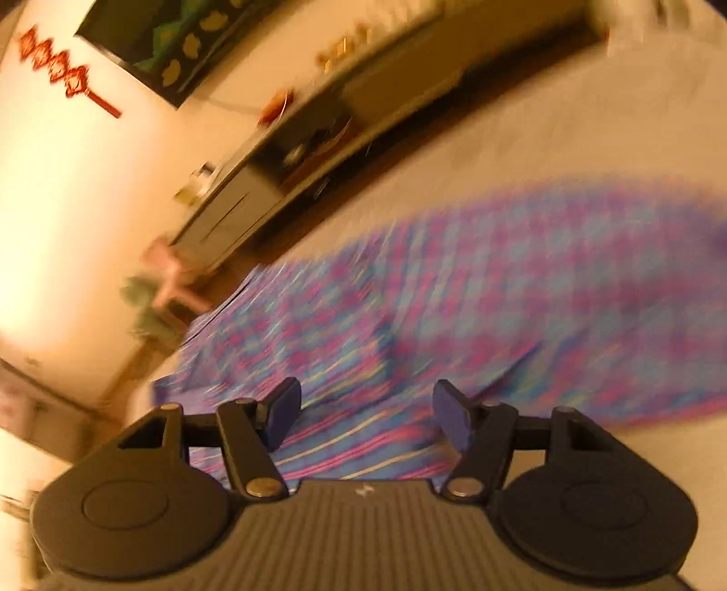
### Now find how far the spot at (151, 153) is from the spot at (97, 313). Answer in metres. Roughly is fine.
1.7 m

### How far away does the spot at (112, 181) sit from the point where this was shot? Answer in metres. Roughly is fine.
1.5 m

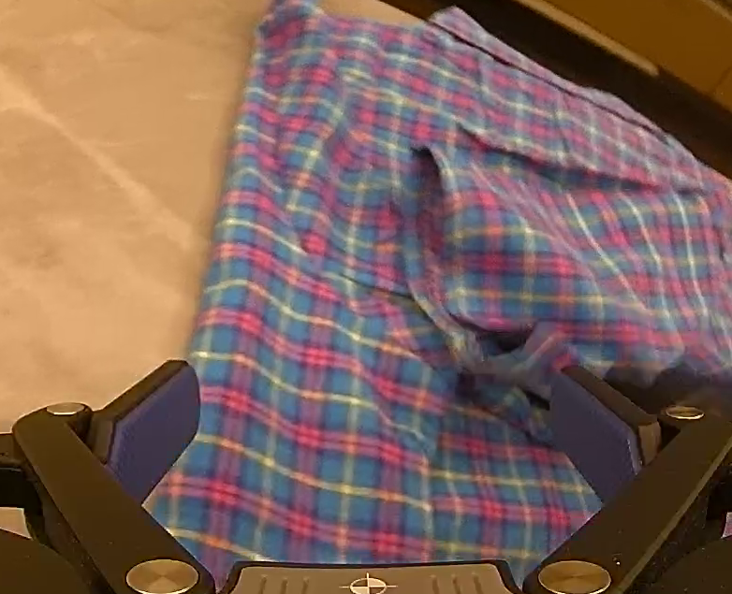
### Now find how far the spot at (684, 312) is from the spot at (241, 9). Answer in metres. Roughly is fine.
0.3 m

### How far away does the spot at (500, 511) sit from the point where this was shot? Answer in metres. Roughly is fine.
0.2 m

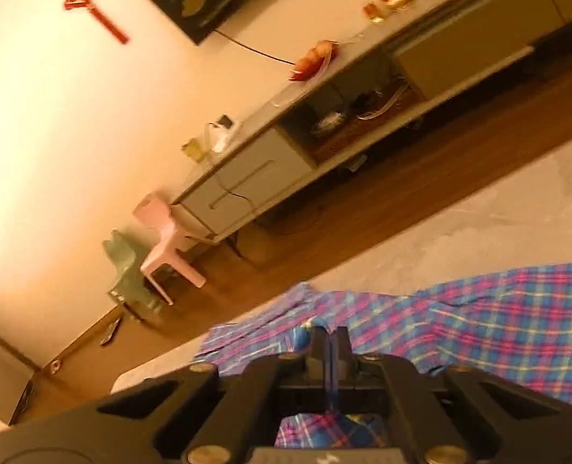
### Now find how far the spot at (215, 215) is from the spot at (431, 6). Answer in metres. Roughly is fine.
1.3 m

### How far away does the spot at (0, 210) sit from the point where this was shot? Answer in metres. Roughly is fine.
2.6 m

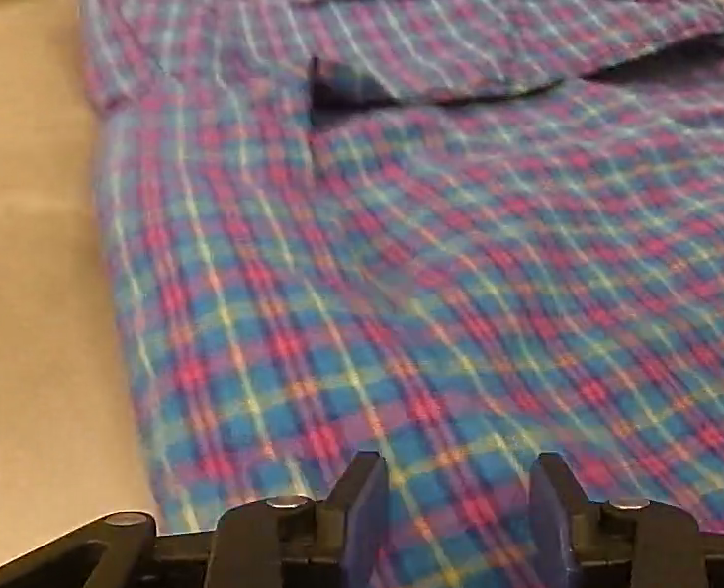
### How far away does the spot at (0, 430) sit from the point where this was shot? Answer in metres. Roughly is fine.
0.2 m

